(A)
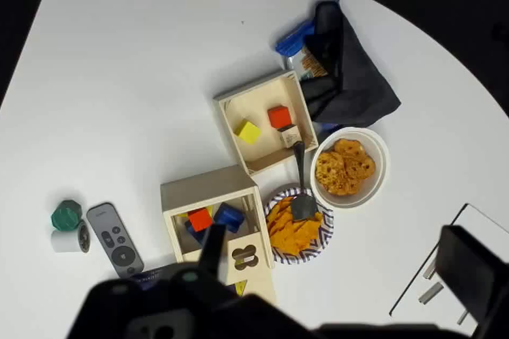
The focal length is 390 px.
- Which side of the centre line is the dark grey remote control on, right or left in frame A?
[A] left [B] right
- [A]
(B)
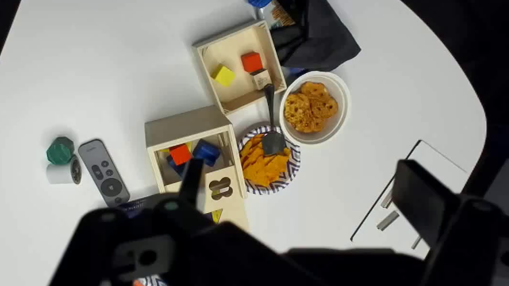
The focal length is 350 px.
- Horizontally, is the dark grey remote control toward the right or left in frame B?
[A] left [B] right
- [A]
